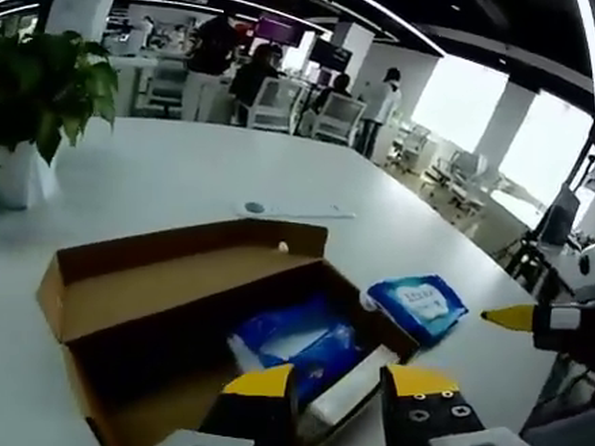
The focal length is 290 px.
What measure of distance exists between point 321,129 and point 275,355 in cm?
325.8

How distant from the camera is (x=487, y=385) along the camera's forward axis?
0.32 metres

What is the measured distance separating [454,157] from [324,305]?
477.5 cm

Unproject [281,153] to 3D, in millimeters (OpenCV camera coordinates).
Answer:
(-57, -226, 926)

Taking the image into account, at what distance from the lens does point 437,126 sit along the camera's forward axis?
4.91 m

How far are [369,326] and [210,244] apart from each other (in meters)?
0.24

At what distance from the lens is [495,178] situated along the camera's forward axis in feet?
12.59

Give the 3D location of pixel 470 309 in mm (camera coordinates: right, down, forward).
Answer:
(348, 175, 485)

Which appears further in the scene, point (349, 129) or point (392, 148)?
point (392, 148)

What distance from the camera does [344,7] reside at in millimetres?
4594

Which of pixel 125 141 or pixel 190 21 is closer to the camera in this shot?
pixel 125 141

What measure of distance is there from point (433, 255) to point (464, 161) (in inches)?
164.71

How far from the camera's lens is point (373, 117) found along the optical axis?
3555mm

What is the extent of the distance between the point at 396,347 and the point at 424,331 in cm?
11.0

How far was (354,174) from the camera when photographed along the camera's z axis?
985mm

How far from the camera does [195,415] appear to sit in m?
0.21

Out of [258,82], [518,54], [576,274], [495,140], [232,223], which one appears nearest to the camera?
[232,223]

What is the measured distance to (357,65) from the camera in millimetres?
6147

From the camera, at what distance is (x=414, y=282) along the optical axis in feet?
1.48

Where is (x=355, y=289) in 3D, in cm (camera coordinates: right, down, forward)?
(6.3, 7.3, 30.5)

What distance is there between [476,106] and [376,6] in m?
2.58

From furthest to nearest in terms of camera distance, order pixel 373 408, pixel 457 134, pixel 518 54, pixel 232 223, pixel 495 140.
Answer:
pixel 457 134, pixel 495 140, pixel 518 54, pixel 232 223, pixel 373 408

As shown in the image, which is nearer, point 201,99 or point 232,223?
point 232,223
